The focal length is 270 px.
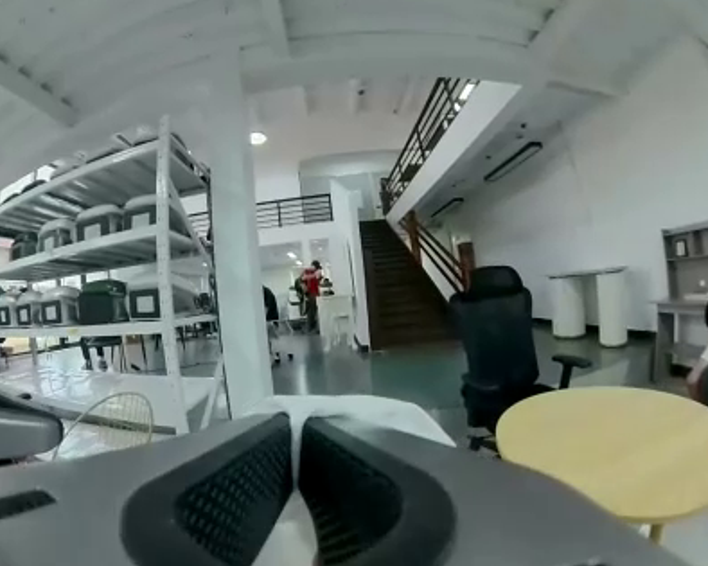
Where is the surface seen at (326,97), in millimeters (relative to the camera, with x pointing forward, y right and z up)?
(6514, -591, 5025)

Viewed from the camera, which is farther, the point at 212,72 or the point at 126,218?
the point at 212,72

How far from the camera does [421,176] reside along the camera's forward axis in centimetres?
464.7

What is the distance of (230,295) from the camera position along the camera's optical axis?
141.4 centimetres

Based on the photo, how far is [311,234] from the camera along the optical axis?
7301 mm

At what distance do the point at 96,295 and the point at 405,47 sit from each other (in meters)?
2.539

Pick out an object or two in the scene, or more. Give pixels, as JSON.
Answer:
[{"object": "cloth", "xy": [374, 414]}]

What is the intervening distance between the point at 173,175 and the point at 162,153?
14.86 inches

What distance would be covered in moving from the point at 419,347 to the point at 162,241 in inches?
122.07

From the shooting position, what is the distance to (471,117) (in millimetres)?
2799

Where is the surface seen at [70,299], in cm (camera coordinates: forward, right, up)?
(104.3, -160.6, -9.5)

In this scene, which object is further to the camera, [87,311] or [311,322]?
[311,322]

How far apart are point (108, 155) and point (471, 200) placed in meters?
5.702

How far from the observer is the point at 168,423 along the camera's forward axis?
2.970ft

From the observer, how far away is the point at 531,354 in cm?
143.4

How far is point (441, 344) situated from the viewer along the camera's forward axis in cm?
344.0

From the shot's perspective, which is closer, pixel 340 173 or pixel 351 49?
pixel 351 49

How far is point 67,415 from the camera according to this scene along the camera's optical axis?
1.365m
